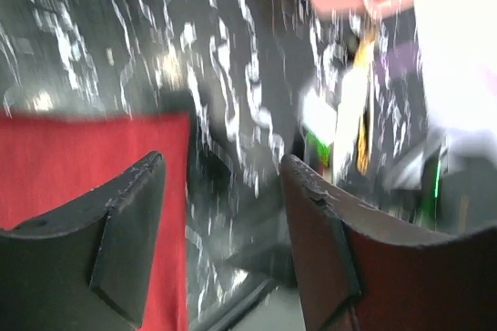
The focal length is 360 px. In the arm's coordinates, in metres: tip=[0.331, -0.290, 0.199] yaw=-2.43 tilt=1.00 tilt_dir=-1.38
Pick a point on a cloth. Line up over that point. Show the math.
Cloth: pixel (6, 169)
Going straight down, the gripper lands at: (92, 130)
Gap right in the picture ≈ -0.062 m
Gap up in the picture ≈ -0.027 m
Picture right, in the arm's axes = (cos(yaw), sin(yaw)) = (cos(-2.43), sin(-2.43)) = (-0.757, -0.653)
Picture up, in the arm's axes = (-sin(yaw), cos(yaw)) = (0.653, -0.757)
Move = gap right * picture right + gap up * picture up = -0.062 * (-0.757, -0.653) + (-0.027) * (0.653, -0.757) = (0.029, 0.061) m
New position = tip + move = (0.331, -0.290) + (0.029, 0.061) = (0.360, -0.229) m
Distance to move = sqrt(0.029^2 + 0.061^2) = 0.068 m
Lined up before moving (within 0.02 m)? 0.068 >= 0.02, so no
